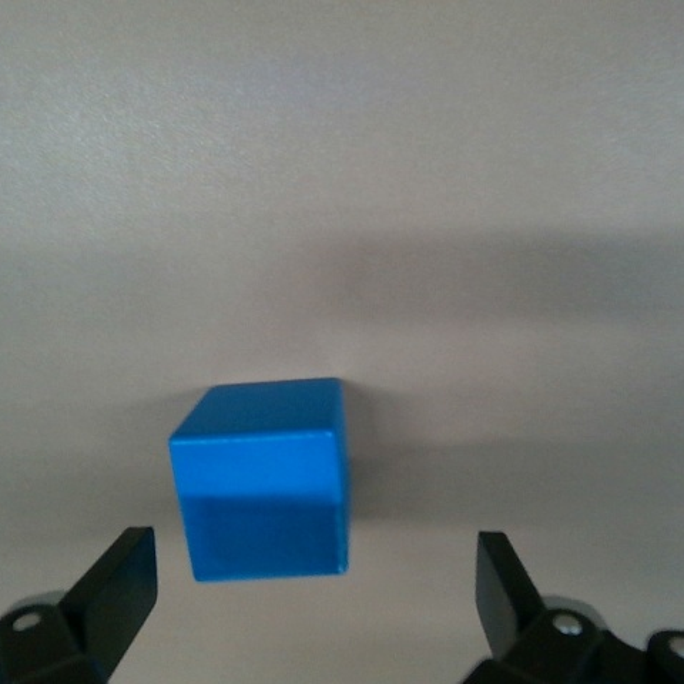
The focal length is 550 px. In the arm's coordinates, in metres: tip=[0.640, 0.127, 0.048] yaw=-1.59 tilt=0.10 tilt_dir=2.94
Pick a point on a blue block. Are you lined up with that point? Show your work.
Blue block: pixel (265, 478)
Going straight down, the gripper lands at: (322, 538)
Offset right in the picture ≈ -0.016 m
Offset up in the picture ≈ 0.020 m
Picture right, in the arm's axes = (cos(yaw), sin(yaw)) = (cos(-1.59), sin(-1.59)) = (-0.019, -1.000)
Picture up, in the arm's axes = (-sin(yaw), cos(yaw)) = (1.000, -0.019)
Move = offset right × picture right + offset up × picture up = -0.016 × (-0.019, -1.000) + 0.020 × (1.000, -0.019) = (0.020, 0.016) m
Target = tip + move = (0.640, 0.127) + (0.020, 0.016) = (0.660, 0.143) m
Distance to move = √(0.020² + 0.016²) = 0.026 m
Lined up (within 0.02 m)? 0.026 ≥ 0.02, so no
